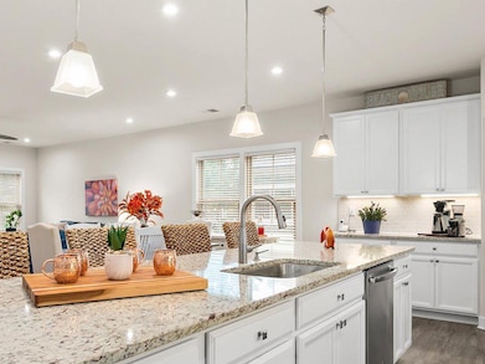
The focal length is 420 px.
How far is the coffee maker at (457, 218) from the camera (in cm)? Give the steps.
Opposite edges: (455, 203), (456, 237)
Actual span ≈ 36.6 cm
Span in pixels = √((456 - 455)² + (237 - 203)²) = 34 px
Depth = focal length · actual span / span in pixels = 420 · 36.6 / 34 = 452.1 cm
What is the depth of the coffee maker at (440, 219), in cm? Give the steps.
Opposite edges: (439, 200), (439, 233)
Actual span ≈ 37.1 cm
Span in pixels = 233 - 200 = 33 px
Depth = focal length · actual span / span in pixels = 420 · 37.1 / 33 = 472.2 cm
